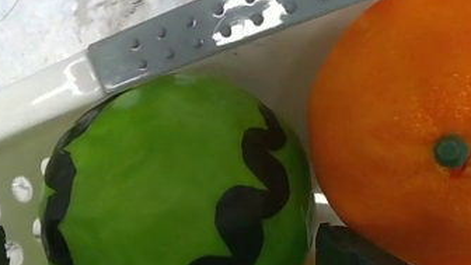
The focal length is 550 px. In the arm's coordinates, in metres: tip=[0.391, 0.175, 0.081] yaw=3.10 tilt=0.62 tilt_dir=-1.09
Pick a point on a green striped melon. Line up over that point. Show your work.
Green striped melon: pixel (174, 208)
Where the gripper would land: (163, 241)
Gap right in the image ≈ 0.008 m
Gap up in the image ≈ 0.016 m
Image right, in the arm's axes = (cos(yaw), sin(yaw)) = (cos(3.10), sin(3.10)) = (-0.999, 0.042)
Image up, in the arm's axes = (-sin(yaw), cos(yaw)) = (-0.042, -0.999)
Move = gap right × image right + gap up × image up = 0.008 × (-0.999, 0.042) + 0.016 × (-0.042, -0.999) = (-0.009, -0.016) m
New position = tip + move = (0.391, 0.175) + (-0.009, -0.016) = (0.382, 0.159) m
Distance to move = √((-0.009)² + (-0.016)²) = 0.018 m
Lined up before the move (within 0.02 m)? 0.018 < 0.02, so yes
